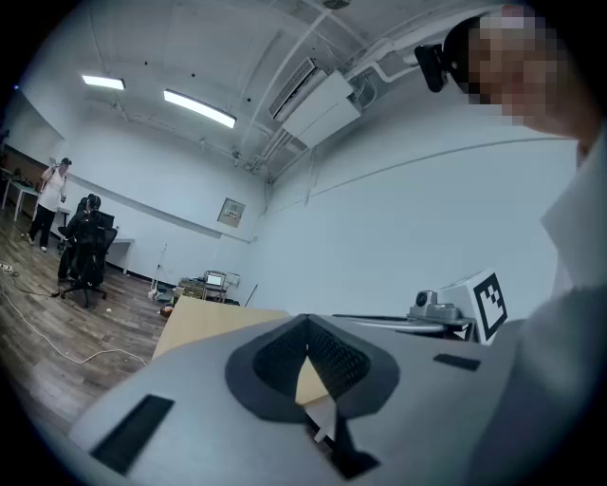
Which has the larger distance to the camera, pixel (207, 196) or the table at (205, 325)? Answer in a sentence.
For pixel (207, 196) versus the table at (205, 325), the deeper object is pixel (207, 196).

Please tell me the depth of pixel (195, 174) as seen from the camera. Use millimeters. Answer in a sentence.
From the viewpoint of this photo, pixel (195, 174) is 2469 millimeters away.

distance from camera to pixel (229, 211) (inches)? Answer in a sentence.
Pixel (229, 211) appears at a camera distance of 114.8 inches.

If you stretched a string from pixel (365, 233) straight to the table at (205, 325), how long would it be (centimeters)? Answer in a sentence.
The Euclidean distance from pixel (365, 233) to the table at (205, 325) measures 125.1 centimeters.

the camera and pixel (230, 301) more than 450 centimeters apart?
no

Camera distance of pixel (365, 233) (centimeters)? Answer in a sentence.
Seen from the camera, pixel (365, 233) lies at a depth of 104.0 centimeters.

